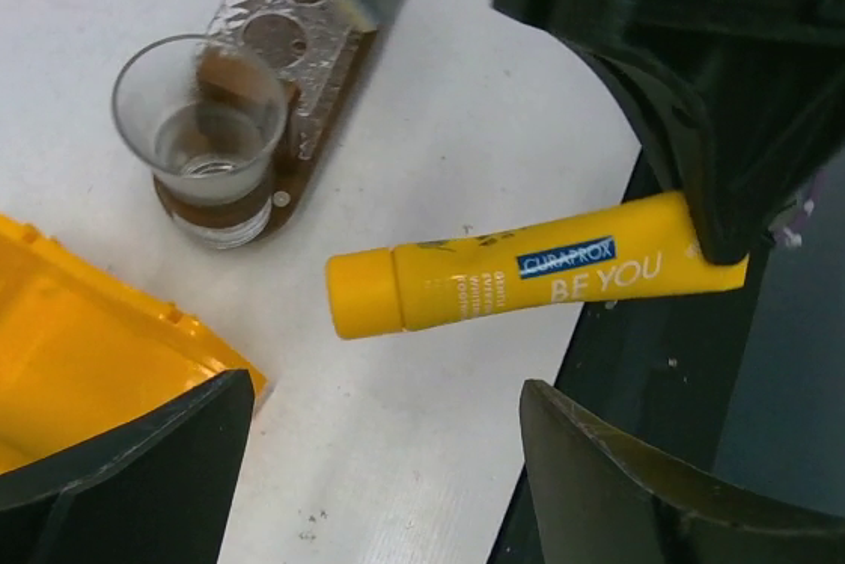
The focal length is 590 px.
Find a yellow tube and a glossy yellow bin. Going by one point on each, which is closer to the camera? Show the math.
Yellow tube: pixel (633, 249), depth ≈ 18.8 cm
Glossy yellow bin: pixel (47, 352), depth ≈ 37.2 cm
Comparison: 18.8 < 37.2
Answer: yellow tube
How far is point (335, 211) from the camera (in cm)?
43.6
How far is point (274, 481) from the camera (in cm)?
38.4
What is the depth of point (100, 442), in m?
0.096
